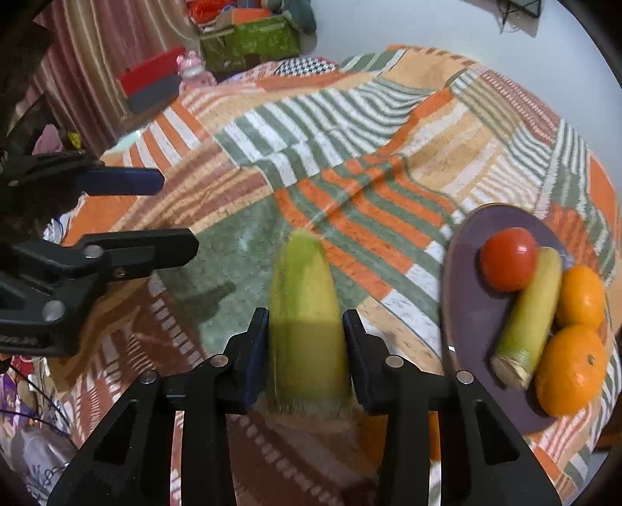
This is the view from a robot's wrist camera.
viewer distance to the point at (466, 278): 5.0in
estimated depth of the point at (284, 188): 6.5in
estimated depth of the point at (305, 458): 3.5in
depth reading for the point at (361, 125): 9.0in
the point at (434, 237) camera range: 5.9in
